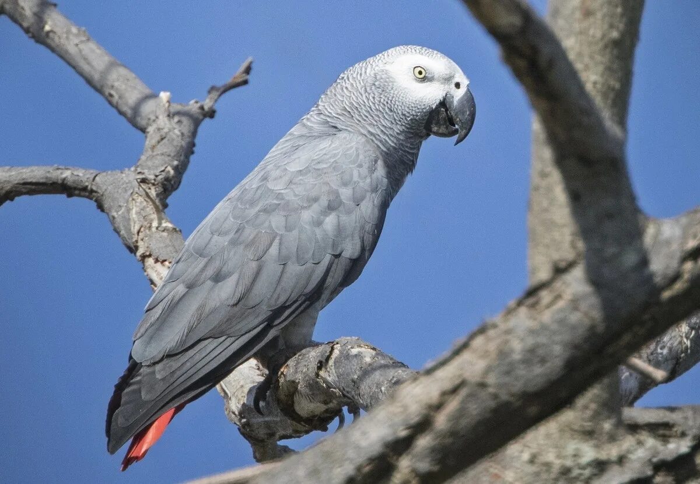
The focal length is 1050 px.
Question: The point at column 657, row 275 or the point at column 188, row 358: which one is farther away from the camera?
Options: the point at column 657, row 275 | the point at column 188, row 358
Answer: the point at column 188, row 358

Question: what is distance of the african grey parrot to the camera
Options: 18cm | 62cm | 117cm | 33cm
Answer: 62cm

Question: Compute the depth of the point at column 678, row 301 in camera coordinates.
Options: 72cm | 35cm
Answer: 35cm

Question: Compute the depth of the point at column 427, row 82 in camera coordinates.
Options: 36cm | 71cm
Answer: 71cm

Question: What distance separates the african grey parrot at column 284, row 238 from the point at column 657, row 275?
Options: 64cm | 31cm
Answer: 31cm

